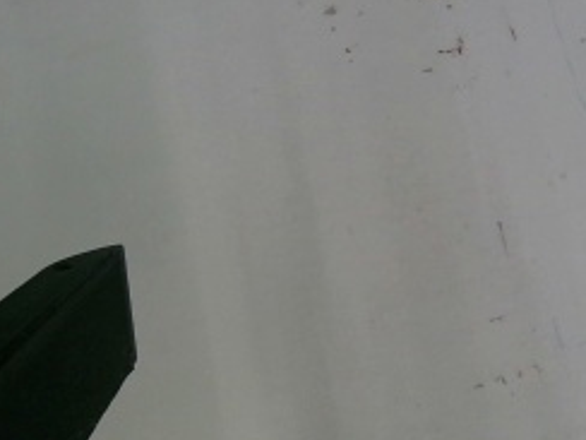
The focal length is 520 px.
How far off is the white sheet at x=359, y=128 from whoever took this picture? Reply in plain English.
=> The camera is 25.4 cm from the white sheet at x=359, y=128.
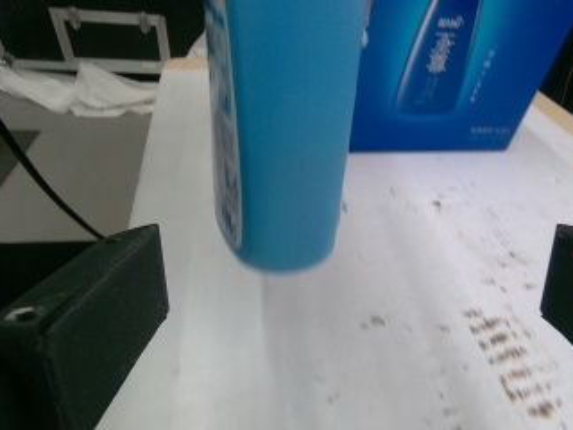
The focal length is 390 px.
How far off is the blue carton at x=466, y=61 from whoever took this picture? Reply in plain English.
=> The camera is 34.0 cm from the blue carton at x=466, y=61.
